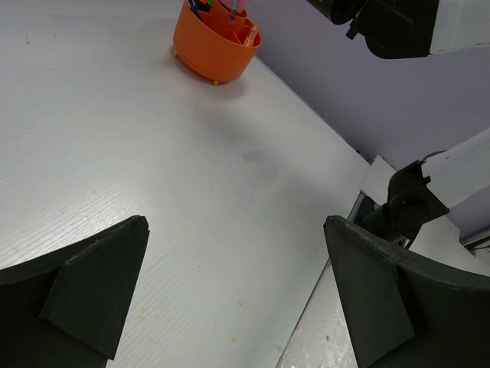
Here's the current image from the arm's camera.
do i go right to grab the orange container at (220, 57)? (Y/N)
N
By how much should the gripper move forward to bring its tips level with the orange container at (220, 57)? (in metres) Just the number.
0.411
